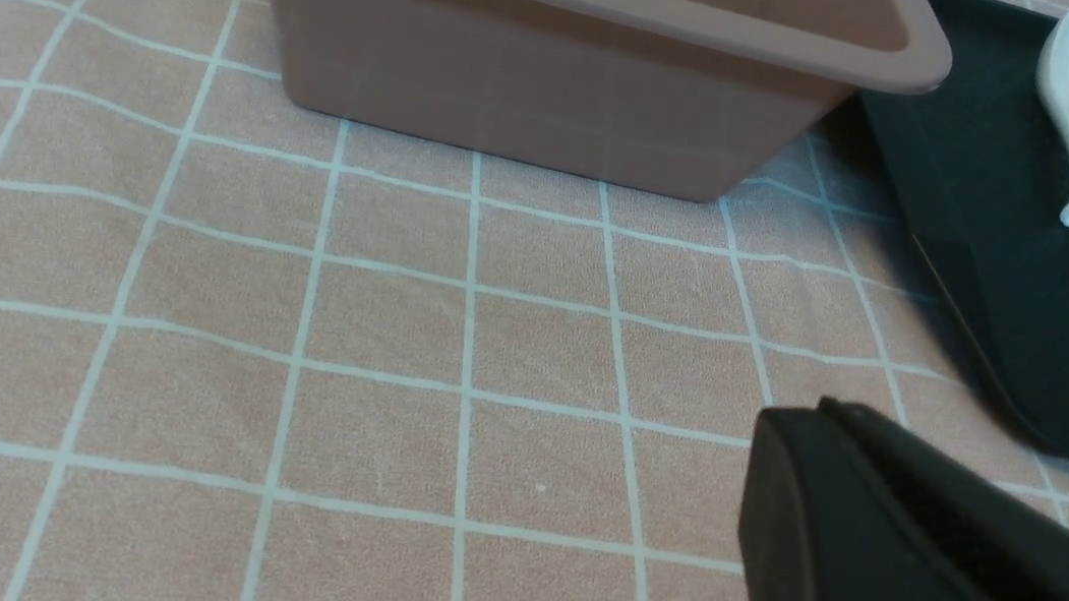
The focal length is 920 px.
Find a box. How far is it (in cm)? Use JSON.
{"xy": [537, 62], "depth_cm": 27.5}
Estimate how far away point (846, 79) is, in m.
0.255
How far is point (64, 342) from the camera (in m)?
0.231
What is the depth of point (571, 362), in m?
0.270
